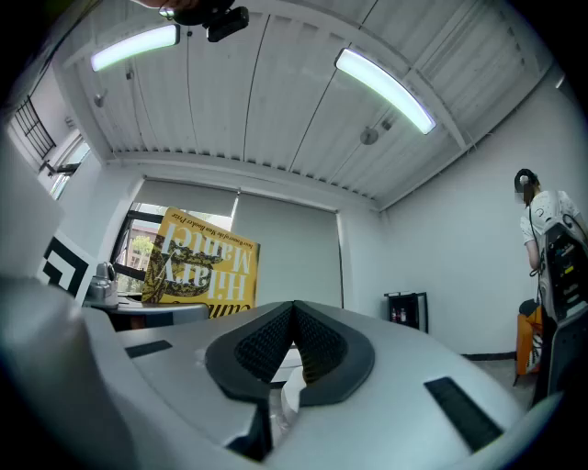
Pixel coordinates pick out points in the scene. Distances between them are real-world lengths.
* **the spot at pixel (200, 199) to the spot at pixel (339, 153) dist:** 216 centimetres
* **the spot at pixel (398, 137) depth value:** 136 centimetres
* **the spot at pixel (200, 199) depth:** 186 centimetres
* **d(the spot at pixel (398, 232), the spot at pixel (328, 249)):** 145 centimetres
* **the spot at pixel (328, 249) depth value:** 222 centimetres
